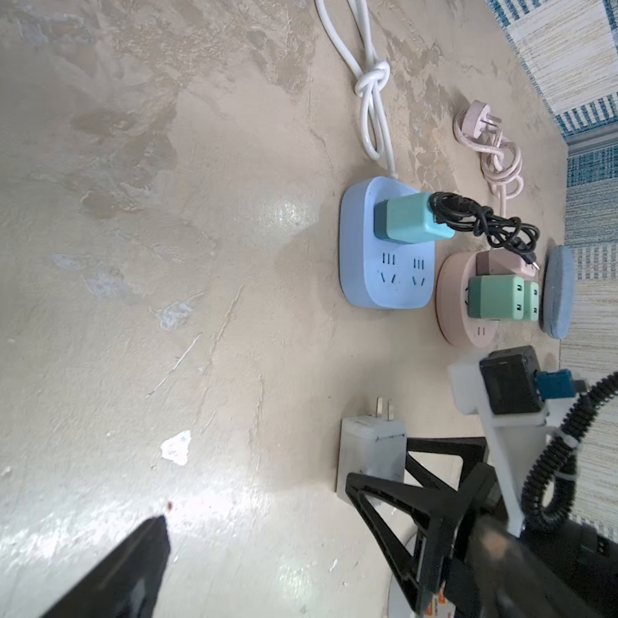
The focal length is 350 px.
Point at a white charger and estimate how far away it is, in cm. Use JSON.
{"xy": [370, 447], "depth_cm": 25.8}
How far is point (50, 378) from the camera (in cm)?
15.8
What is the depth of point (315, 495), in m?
0.26
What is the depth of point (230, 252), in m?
0.22
